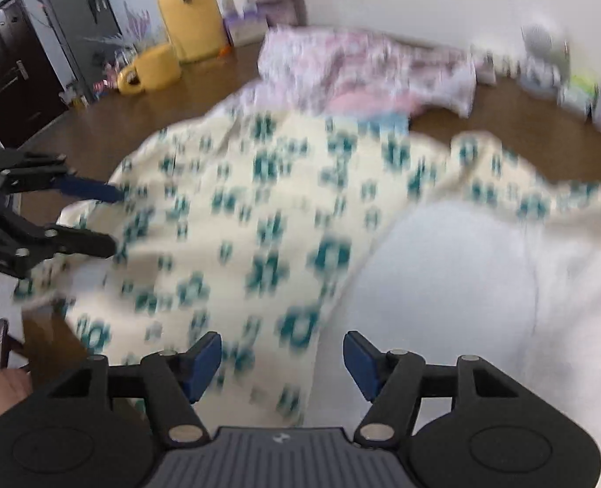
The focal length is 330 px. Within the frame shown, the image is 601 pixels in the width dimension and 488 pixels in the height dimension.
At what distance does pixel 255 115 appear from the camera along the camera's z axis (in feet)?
1.160

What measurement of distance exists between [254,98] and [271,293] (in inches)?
10.72

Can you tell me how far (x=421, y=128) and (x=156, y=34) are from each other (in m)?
1.922

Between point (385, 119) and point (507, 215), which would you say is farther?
point (385, 119)

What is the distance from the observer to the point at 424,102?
0.349 metres

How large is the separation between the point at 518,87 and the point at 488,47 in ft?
0.437

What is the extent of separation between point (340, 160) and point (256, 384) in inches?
8.26

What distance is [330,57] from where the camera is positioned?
35.8 centimetres

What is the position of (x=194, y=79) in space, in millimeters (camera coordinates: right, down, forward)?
(-205, -330, 568)

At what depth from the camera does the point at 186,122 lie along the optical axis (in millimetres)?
437

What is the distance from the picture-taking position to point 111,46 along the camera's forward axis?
1976 millimetres

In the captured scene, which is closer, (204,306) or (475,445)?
(475,445)

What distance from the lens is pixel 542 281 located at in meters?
0.185

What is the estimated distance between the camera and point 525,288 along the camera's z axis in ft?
0.616

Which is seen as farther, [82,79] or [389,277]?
[82,79]

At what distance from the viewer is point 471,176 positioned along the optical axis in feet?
0.805

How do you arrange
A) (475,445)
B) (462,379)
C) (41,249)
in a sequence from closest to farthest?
(475,445), (462,379), (41,249)

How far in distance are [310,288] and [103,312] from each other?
171 mm

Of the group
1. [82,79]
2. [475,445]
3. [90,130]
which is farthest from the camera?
[82,79]

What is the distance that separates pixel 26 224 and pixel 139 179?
0.606 ft

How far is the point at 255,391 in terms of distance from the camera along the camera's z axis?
177mm

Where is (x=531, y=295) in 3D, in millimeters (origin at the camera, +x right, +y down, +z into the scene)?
(160, 33, 183)

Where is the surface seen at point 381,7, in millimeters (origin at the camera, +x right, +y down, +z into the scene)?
(189, -534, 577)
